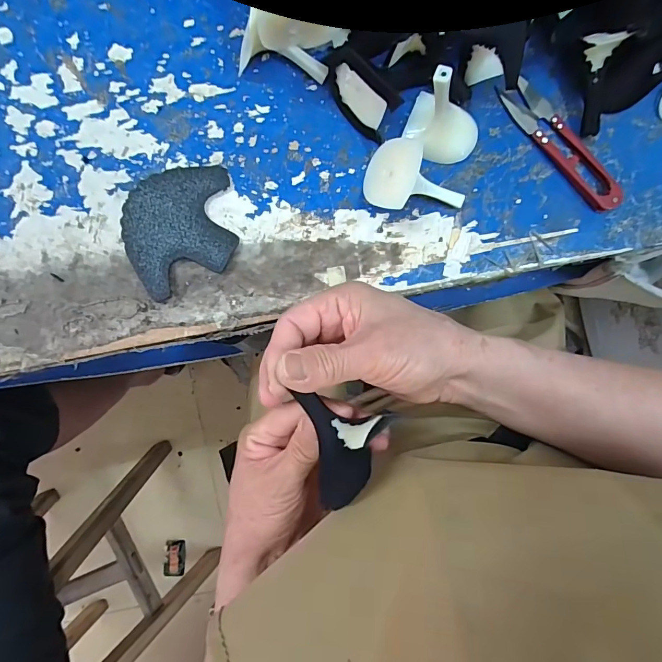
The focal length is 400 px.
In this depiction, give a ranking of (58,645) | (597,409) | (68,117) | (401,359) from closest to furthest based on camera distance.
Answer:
(401,359)
(597,409)
(68,117)
(58,645)

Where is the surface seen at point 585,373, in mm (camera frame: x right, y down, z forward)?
(149, 25, 233)

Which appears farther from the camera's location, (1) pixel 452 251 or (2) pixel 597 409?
(1) pixel 452 251

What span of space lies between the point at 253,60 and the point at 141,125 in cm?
9.1

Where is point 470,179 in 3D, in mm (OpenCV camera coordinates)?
(101, -109, 287)

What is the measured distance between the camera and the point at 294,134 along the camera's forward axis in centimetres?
28.4

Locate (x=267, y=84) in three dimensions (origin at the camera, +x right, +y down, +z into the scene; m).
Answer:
(-0.045, -0.175, 0.281)

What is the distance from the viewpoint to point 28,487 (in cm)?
45.5

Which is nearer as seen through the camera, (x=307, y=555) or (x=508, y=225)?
(x=307, y=555)

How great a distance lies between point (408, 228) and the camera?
288 mm

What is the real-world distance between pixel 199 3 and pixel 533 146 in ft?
0.84

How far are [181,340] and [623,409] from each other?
28.9 centimetres

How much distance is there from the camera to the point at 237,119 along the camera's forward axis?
0.28 meters

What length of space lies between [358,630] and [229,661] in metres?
0.06

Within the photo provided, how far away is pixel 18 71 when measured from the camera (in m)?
0.28

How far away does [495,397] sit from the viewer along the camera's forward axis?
0.23m

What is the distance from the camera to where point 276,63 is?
281mm

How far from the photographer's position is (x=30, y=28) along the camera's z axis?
27.5 cm

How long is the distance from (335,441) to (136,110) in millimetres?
265

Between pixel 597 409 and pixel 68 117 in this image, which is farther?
pixel 68 117

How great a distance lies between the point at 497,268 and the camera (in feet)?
0.95

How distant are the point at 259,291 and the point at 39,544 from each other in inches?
16.09

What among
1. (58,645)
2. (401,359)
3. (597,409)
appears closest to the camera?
(401,359)
